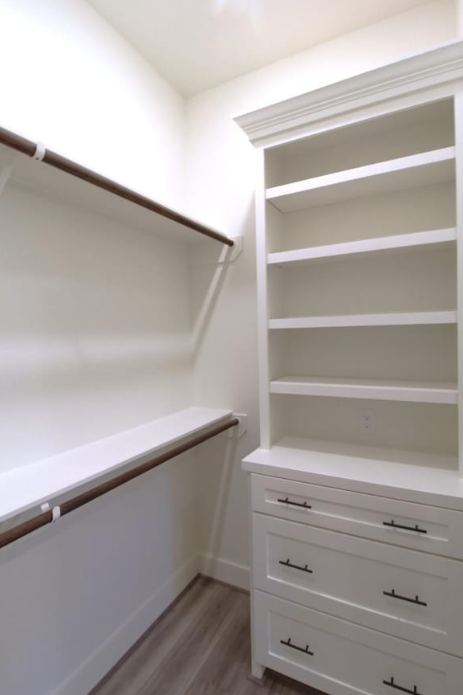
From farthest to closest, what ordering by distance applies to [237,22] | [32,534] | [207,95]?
[207,95]
[237,22]
[32,534]

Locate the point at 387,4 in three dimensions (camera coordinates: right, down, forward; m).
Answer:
(0.66, -1.46, 1.48)

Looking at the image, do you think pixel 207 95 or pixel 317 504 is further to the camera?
pixel 207 95

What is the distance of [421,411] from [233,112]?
183 centimetres

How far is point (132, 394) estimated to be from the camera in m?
1.65

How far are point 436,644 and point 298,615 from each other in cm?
47

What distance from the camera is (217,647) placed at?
5.27 ft

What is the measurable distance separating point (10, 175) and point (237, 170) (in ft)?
3.84

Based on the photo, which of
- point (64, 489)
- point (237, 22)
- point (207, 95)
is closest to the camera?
point (64, 489)

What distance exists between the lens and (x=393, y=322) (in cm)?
131

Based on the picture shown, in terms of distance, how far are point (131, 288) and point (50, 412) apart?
67 cm

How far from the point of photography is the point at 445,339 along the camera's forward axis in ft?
4.82

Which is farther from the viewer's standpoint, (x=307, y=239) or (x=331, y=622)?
(x=307, y=239)

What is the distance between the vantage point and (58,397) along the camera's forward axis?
1308mm

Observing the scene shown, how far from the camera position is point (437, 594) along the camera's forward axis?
45.5 inches

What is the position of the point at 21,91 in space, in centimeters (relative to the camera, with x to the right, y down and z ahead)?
(-72, -88, 119)

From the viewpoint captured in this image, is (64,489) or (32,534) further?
(32,534)

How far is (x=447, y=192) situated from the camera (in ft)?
4.77

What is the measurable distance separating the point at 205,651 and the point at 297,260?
1787mm

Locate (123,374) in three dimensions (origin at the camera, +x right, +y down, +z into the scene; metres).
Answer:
(-0.50, 0.12, 1.60)

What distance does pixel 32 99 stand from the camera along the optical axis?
1225mm

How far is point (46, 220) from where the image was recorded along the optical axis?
4.15 ft

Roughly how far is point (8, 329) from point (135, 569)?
124 cm
